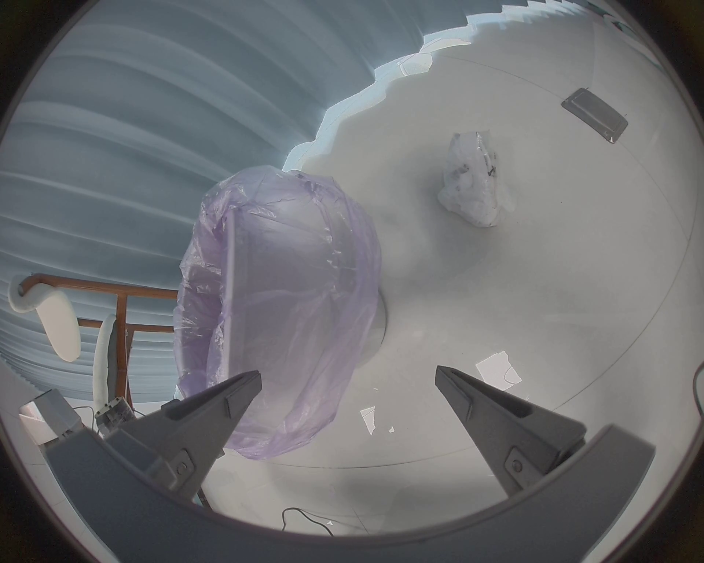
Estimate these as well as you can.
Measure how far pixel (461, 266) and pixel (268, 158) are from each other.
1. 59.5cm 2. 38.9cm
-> 1
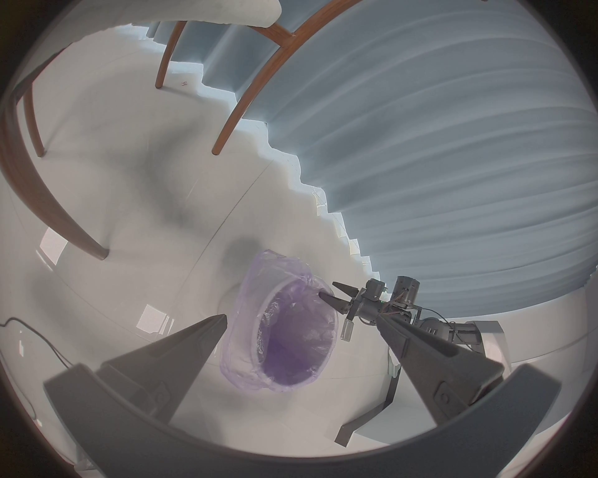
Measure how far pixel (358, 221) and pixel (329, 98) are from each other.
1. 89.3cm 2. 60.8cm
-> 2
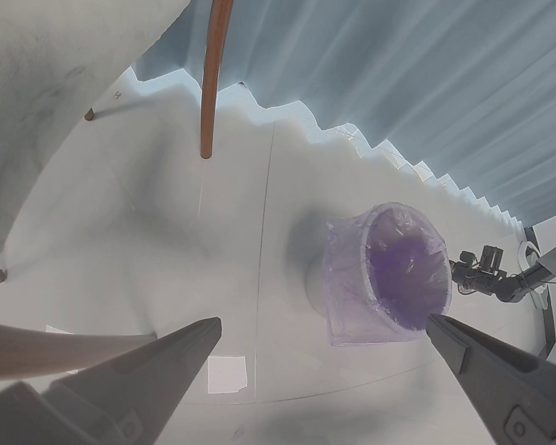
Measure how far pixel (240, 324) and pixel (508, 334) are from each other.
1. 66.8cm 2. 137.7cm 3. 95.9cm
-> 2
